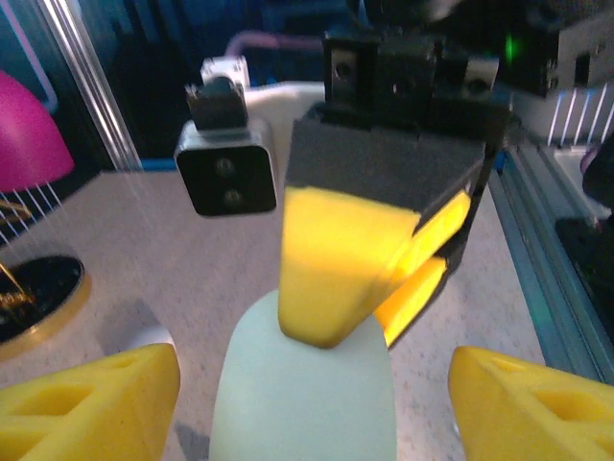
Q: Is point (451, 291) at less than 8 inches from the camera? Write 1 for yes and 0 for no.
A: 0
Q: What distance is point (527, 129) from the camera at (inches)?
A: Somewhere near 22.9 inches.
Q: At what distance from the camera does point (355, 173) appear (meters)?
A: 0.094 meters or so.
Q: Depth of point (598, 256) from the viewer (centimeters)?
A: That's 34.5 centimeters.
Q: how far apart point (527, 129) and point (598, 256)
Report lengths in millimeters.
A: ~308 millimeters
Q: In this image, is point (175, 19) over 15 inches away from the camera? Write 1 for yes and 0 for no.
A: 1
